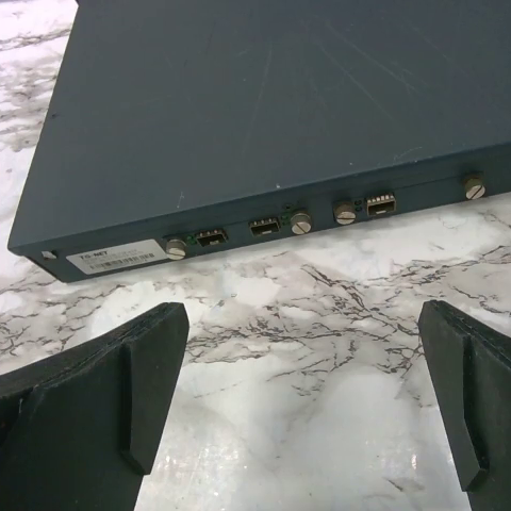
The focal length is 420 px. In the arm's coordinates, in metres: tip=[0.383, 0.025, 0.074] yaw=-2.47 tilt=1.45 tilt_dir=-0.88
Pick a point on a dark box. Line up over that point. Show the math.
Dark box: pixel (295, 128)
Going straight down, the gripper lands at: (323, 368)
Error right in the picture ≈ -0.007 m
Error up in the picture ≈ 0.114 m
Picture right, in the arm's axes = (cos(yaw), sin(yaw)) = (cos(-2.47), sin(-2.47)) = (-0.783, -0.622)
Picture up, in the arm's axes = (-sin(yaw), cos(yaw)) = (0.622, -0.783)
Move = error right × picture right + error up × picture up = -0.007 × (-0.783, -0.622) + 0.114 × (0.622, -0.783) = (0.076, -0.085) m
Target = tip + move = (0.383, 0.025) + (0.076, -0.085) = (0.459, -0.060) m
Length of the move = √(0.076² + (-0.085)²) = 0.114 m
Lined up before moving (within 0.02 m)? 0.114 ≥ 0.02, so no
